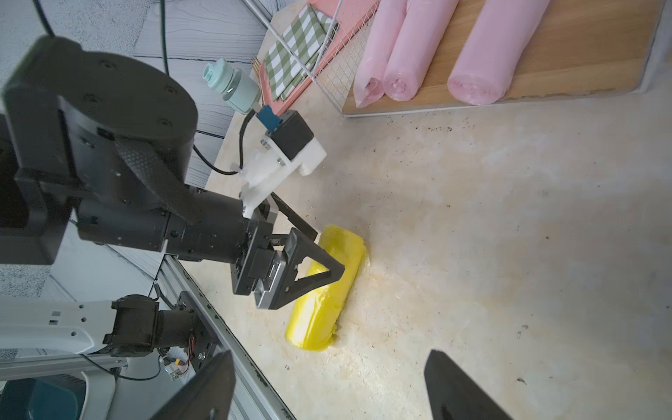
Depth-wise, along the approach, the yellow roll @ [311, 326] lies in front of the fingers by twelve centimetres.
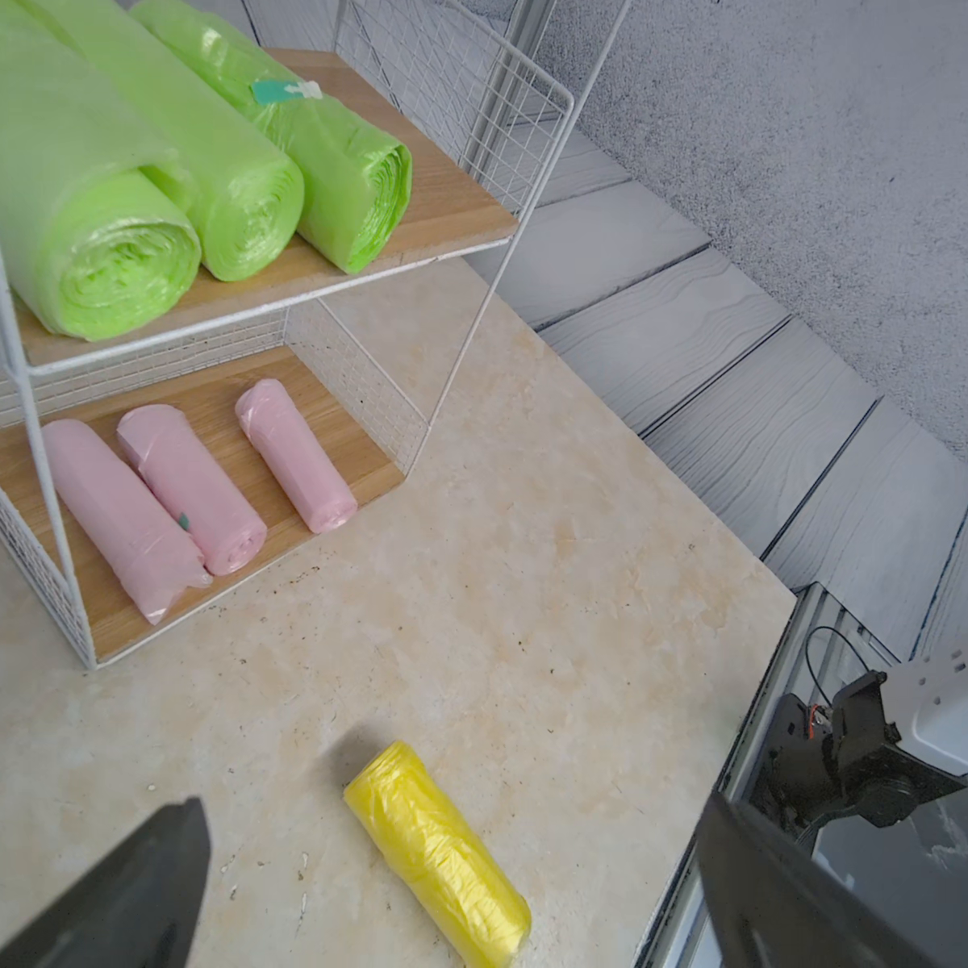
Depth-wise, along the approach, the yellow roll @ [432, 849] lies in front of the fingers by fifteen centimetres.
